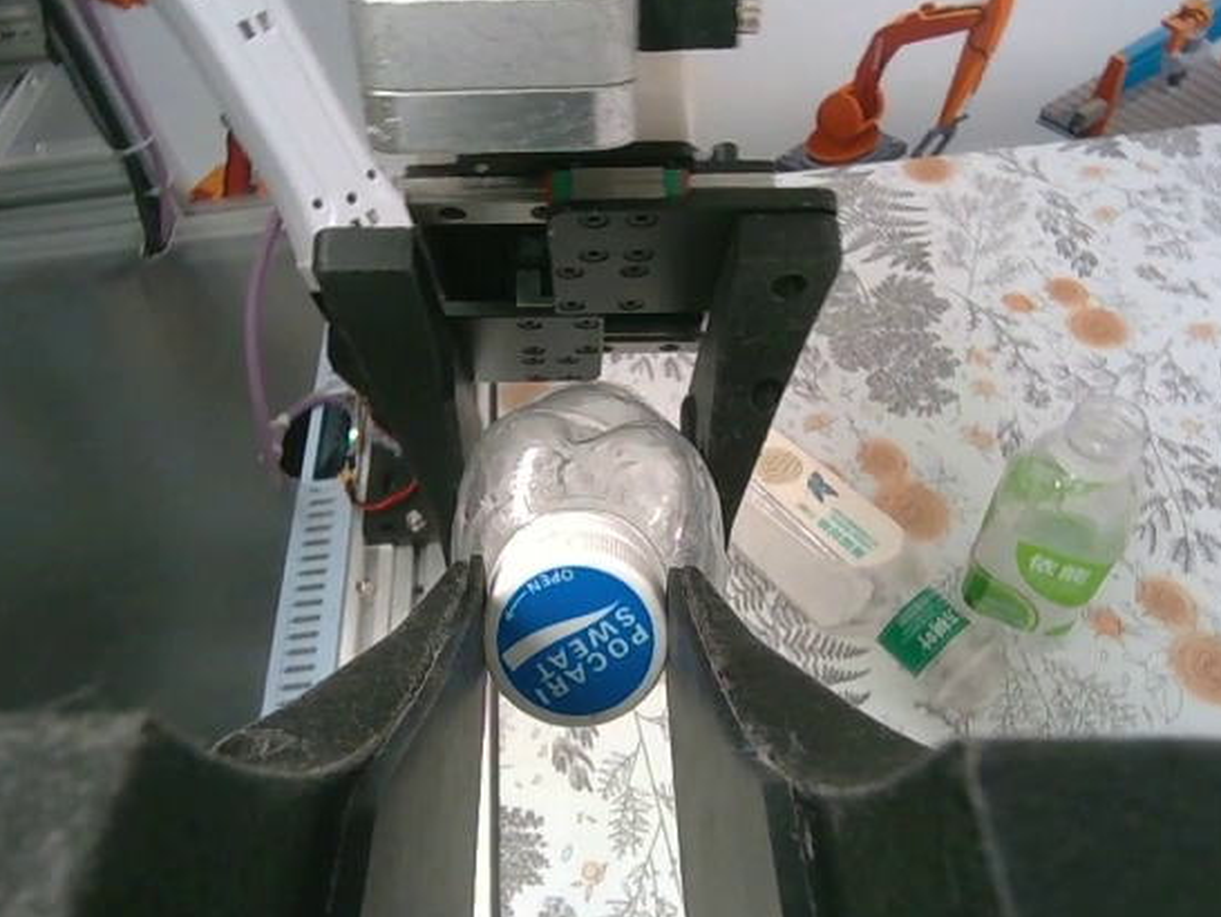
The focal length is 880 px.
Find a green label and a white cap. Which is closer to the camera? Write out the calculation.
Green label: at (917, 631), depth: about 44.1 cm
White cap: at (575, 620), depth: about 11.5 cm
Depths: 11.5 < 44.1
Closer: white cap
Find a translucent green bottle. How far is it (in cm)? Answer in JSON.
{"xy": [1063, 508], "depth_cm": 38.7}
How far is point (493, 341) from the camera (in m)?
0.239
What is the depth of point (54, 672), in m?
0.520
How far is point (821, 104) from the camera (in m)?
0.792
